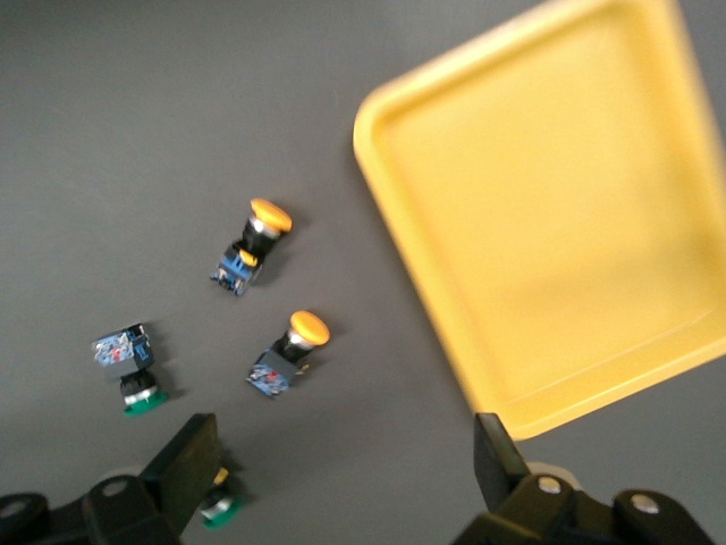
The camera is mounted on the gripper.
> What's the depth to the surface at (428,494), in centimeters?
45.5 cm
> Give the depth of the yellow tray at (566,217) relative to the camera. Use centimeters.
39.5 cm
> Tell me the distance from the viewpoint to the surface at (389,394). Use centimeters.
43.1 cm
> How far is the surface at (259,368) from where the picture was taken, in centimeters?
39.8 cm
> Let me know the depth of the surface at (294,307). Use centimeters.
41.2 cm
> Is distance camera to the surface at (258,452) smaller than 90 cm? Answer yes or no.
Yes
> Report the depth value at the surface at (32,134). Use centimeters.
37.8 cm
